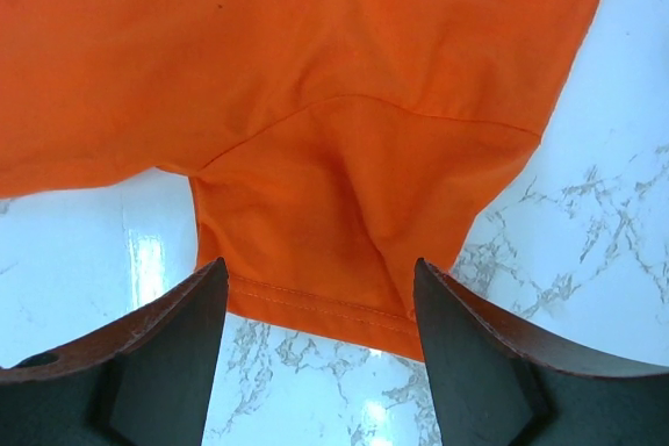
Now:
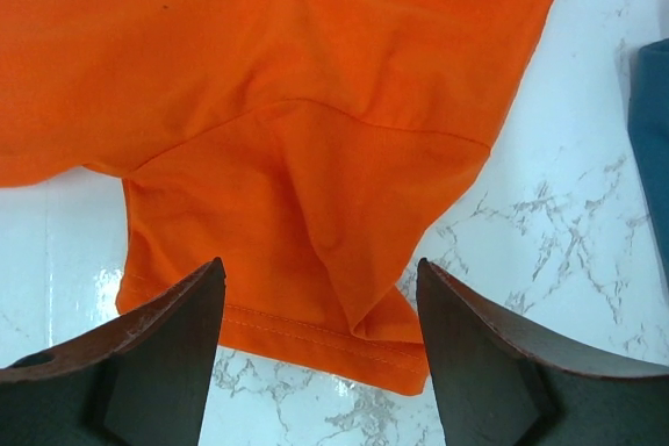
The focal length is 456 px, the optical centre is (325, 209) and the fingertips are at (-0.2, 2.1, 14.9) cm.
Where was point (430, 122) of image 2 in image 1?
[480, 111]
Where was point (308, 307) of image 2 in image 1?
[365, 291]
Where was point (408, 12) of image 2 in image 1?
out of view
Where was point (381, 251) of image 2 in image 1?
[434, 238]
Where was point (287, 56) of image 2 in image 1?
[339, 51]
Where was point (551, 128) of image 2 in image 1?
[601, 110]
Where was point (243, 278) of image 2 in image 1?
[303, 265]
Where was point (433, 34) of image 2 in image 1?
[483, 20]
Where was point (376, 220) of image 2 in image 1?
[429, 209]
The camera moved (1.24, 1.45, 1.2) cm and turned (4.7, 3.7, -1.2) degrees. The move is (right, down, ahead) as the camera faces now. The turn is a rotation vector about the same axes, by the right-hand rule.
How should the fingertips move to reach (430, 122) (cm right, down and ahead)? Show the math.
Match in image 1: (480, 111)
Lens distortion: small
Corrected for the turn = (480, 111) rotated by (-4.7, -3.7, 1.2) degrees = (447, 154)
Shift in y = 154 - 122 = 32 px
Pixels from centre = 154 - 209 = -55 px
Depth = (focal length * move down - pixels from centre * move ahead) / shift = (456 * 1.45 - (-55) * 1.2) / 32 = (661.2 - (-66)) / 32 = 727.2 / 32 = 22.7 cm
Right of the camera = (x - centre x) * depth / focal length = (430 - 325) * 22.7 / 456 = 5.2 cm
Down from the camera = (y - centre y) * depth / focal length = (122 - 209) * 22.7 / 456 = -4.3 cm
From the fingertips = (right, down, depth) - fingertips = (5.2, -4.3, 22.7) - (-0.2, 2.1, 14.9) = (5.4, -6.4, 7.8) cm
If I closed now, would that point be between the fingertips? no
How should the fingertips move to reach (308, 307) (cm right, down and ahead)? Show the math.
Match in image 1: (365, 291)
Lens distortion: small
Corrected for the turn = (365, 291) rotated by (-4.7, -3.7, 1.2) degrees = (334, 330)
Shift in x = 334 - 308 = 26 px
Pixels from centre = 334 - 325 = 9 px
Depth = (focal length * move right - pixels from centre * move ahead) / shift = (456 * 1.24 - 9 * 1.2) / 26 = (565.44 - 10.8) / 26 = 554.64 / 26 = 21.3 cm
Right of the camera = (x - centre x) * depth / focal length = (308 - 325) * 21.3 / 456 = -0.8 cm
Down from the camera = (y - centre y) * depth / focal length = (307 - 209) * 21.3 / 456 = 4.6 cm
From the fingertips = (right, down, depth) - fingertips = (-0.8, 4.6, 21.3) - (-0.2, 2.1, 14.9) = (-0.6, 2.5, 6.4) cm
If I closed now, would that point be between the fingertips? no
